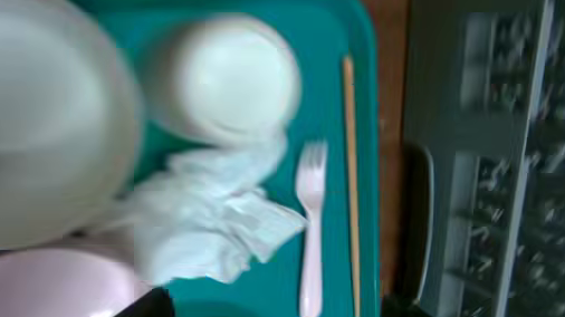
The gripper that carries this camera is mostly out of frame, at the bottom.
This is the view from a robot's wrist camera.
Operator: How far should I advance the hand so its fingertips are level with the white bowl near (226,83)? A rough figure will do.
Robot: 0.09 meters.
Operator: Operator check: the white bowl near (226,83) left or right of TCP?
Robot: Should be left.
